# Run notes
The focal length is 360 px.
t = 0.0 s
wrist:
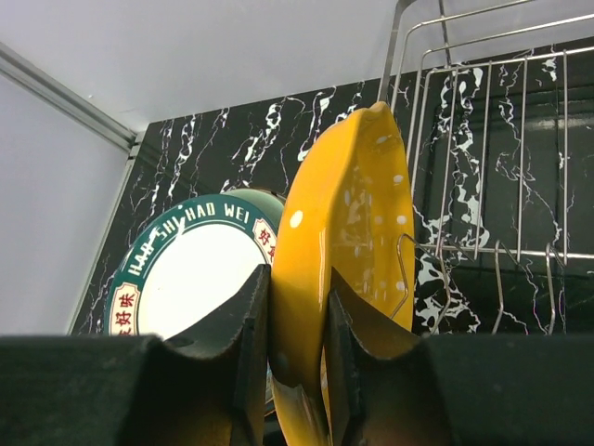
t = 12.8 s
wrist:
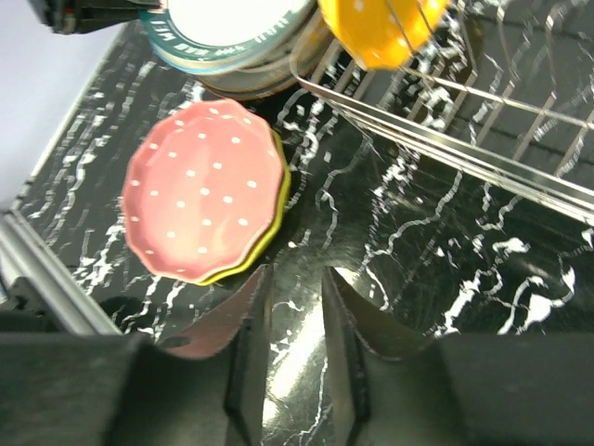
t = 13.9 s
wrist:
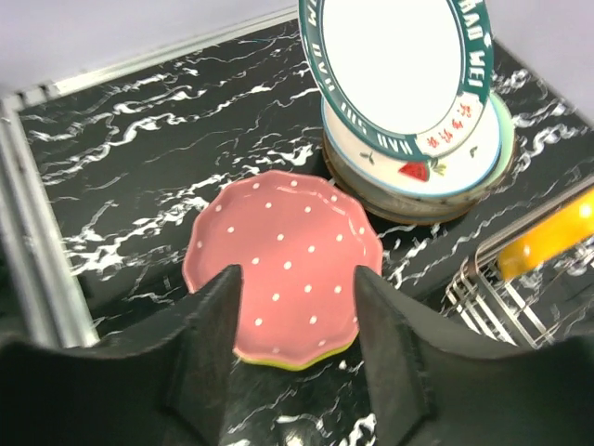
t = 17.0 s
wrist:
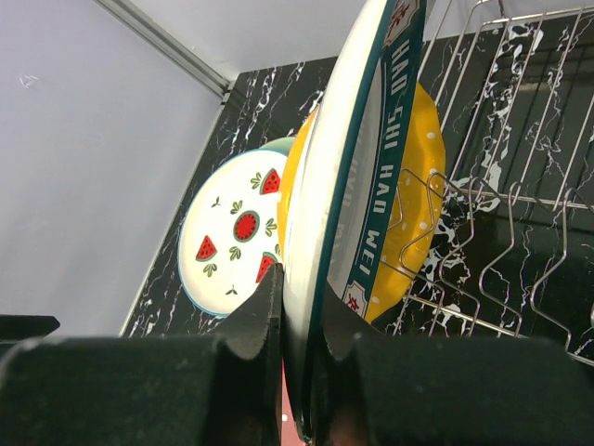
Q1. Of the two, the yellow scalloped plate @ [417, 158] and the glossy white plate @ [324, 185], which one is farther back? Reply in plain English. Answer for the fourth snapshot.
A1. From the camera's viewpoint, the farther of the yellow scalloped plate @ [417, 158] and the glossy white plate @ [324, 185] is the yellow scalloped plate.

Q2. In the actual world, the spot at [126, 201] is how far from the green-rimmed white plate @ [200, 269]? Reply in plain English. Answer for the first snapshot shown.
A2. A straight line from the spot at [126, 201] to the green-rimmed white plate @ [200, 269] would be 30.7 cm long.

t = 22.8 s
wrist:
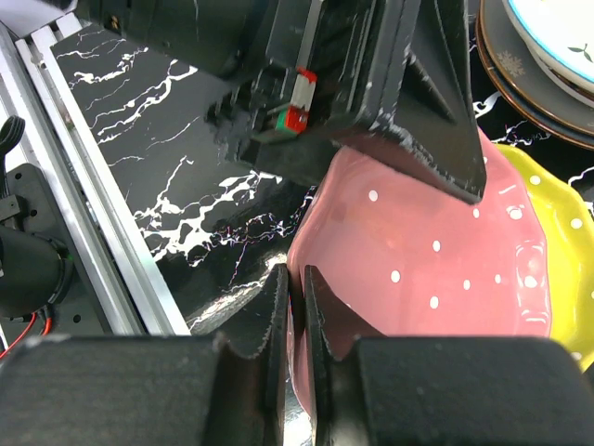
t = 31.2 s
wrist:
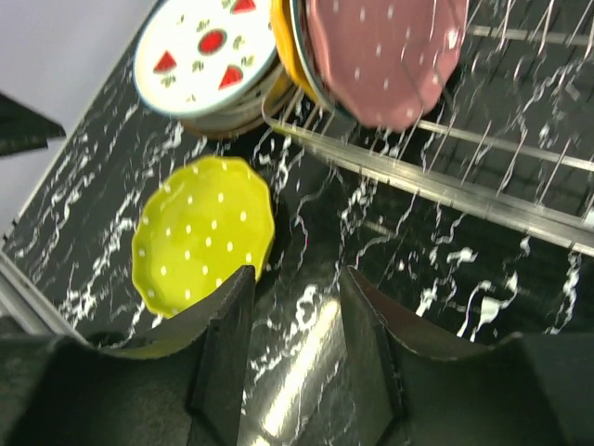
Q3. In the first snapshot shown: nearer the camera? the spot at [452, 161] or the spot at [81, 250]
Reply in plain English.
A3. Looking at the spot at [452, 161] and the spot at [81, 250], what sits nearer the lens is the spot at [452, 161].

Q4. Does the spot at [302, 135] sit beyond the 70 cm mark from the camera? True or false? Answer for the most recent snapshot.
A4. false

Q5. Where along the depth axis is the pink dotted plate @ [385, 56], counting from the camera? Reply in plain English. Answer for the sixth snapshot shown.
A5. The z-distance from the camera to the pink dotted plate @ [385, 56] is 29.7 cm.

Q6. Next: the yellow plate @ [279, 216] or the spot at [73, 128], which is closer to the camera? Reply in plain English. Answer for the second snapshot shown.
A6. From the camera's viewpoint, the closer of the yellow plate @ [279, 216] and the spot at [73, 128] is the yellow plate @ [279, 216].

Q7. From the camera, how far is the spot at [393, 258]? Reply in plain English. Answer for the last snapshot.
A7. The photo places the spot at [393, 258] at a depth of 33.7 cm.

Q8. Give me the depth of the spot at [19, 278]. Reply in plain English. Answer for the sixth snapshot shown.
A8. Relative to the camera, the spot at [19, 278] sits at a depth of 56.0 cm.

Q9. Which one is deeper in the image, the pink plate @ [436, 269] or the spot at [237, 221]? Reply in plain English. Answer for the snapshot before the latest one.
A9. Out of the spot at [237, 221] and the pink plate @ [436, 269], the one further from the camera is the spot at [237, 221].

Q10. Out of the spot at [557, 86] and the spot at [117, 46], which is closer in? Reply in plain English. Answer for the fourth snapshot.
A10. Comparing the spot at [557, 86] with the spot at [117, 46], the nearer to the camera is the spot at [557, 86].

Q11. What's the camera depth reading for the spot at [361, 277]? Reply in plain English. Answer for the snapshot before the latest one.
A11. The depth at the spot at [361, 277] is 16.3 cm.

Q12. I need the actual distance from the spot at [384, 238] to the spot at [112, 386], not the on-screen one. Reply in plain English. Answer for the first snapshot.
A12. The spot at [384, 238] and the spot at [112, 386] sit about 20.5 cm from each other.

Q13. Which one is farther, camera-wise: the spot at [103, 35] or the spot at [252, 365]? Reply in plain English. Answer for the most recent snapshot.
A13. Given the spot at [103, 35] and the spot at [252, 365], the farther one from the lens is the spot at [103, 35].

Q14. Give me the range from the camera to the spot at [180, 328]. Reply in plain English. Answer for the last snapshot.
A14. The z-distance from the camera to the spot at [180, 328] is 8.4 cm.

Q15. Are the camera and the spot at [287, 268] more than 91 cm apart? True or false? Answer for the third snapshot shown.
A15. false

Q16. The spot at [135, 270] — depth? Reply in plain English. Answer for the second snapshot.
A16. The camera sees the spot at [135, 270] at a depth of 44.0 cm.

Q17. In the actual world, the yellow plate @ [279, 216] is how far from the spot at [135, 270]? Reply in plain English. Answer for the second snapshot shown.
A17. The direct distance between the yellow plate @ [279, 216] and the spot at [135, 270] works out to 21.4 cm.

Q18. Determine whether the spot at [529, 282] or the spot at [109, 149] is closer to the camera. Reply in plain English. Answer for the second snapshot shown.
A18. Between the spot at [529, 282] and the spot at [109, 149], the lens is nearest to the spot at [529, 282].

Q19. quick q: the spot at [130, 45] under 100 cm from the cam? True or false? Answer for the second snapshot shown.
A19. true

